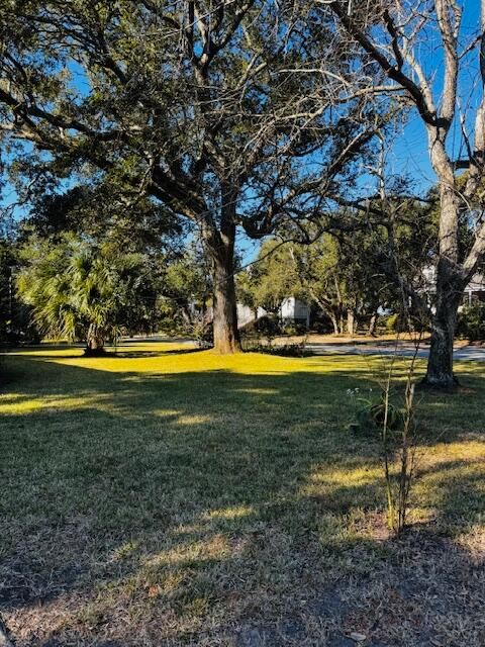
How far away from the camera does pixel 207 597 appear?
2070mm

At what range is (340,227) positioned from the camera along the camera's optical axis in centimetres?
902

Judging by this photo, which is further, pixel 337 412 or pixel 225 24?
pixel 225 24

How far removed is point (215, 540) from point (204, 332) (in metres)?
15.4

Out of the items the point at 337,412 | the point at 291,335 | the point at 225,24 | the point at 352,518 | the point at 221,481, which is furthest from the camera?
the point at 291,335

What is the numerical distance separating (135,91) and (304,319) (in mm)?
28809

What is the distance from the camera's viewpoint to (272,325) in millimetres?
29625

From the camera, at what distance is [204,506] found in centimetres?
300

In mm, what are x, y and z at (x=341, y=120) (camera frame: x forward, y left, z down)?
(6723, -1319, -2712)

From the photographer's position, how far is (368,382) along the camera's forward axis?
8.67 metres

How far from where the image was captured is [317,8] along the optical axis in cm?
551

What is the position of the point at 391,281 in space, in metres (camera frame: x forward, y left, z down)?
(4.33, -1.29, -0.36)

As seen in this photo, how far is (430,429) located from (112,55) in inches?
332

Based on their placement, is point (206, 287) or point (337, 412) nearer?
point (337, 412)

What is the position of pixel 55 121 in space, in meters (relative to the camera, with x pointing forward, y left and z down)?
(9.90, 3.69, -3.97)

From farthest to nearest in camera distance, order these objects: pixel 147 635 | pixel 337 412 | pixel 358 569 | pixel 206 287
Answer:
pixel 206 287 → pixel 337 412 → pixel 358 569 → pixel 147 635

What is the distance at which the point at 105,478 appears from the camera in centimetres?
355

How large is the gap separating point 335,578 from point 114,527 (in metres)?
1.22

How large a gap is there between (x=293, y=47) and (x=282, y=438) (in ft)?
21.4

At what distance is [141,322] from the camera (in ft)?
50.2

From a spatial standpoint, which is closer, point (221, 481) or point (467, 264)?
point (221, 481)

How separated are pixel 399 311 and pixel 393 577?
1729mm

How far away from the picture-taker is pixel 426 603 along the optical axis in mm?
2061
